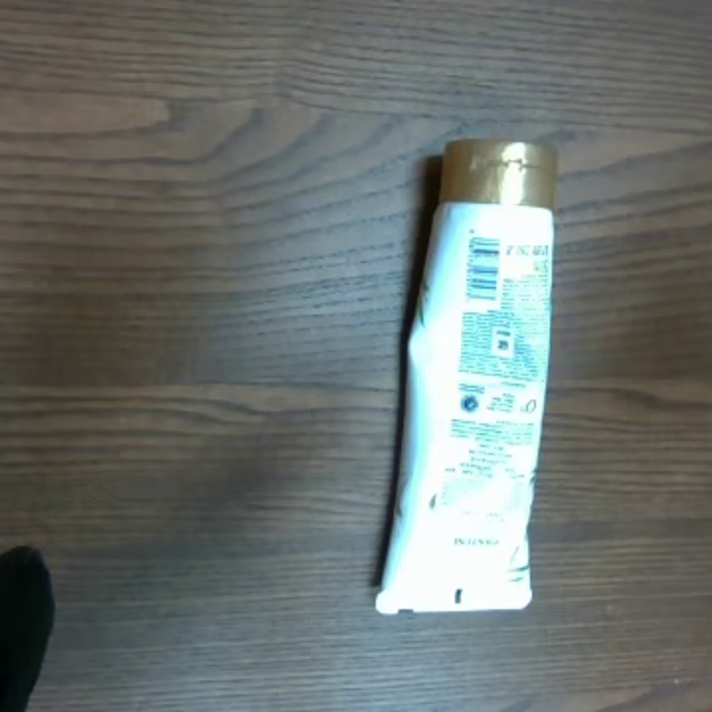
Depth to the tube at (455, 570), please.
0.286 metres
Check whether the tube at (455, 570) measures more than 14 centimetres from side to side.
No
